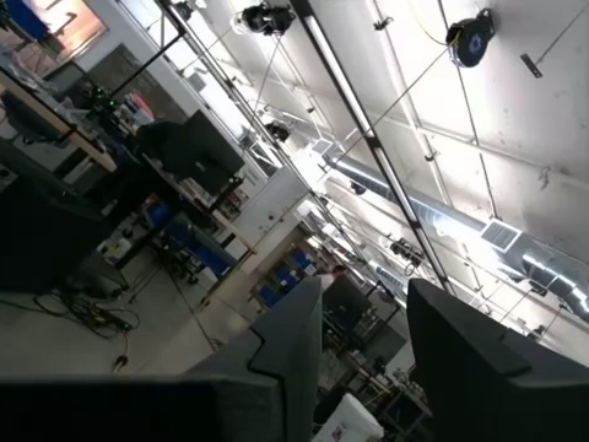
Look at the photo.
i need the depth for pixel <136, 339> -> 294 cm
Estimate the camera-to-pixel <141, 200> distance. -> 320 cm
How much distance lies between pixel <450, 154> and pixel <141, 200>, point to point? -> 264 cm
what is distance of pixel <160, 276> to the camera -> 465 cm
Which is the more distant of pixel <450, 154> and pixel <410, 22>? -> pixel <450, 154>
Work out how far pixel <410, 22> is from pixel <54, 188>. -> 245 cm
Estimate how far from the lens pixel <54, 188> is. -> 226 cm
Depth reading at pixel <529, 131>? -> 256 cm
